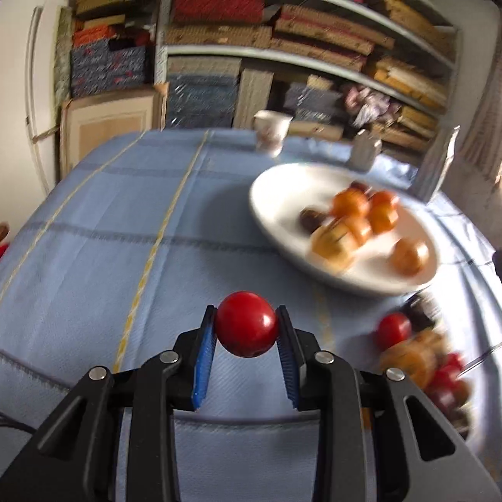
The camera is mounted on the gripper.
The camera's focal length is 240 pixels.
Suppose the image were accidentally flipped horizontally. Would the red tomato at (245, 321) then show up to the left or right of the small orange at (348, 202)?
Right
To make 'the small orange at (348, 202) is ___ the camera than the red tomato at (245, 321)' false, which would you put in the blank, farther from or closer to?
Closer to
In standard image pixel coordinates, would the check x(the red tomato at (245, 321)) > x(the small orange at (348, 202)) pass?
No
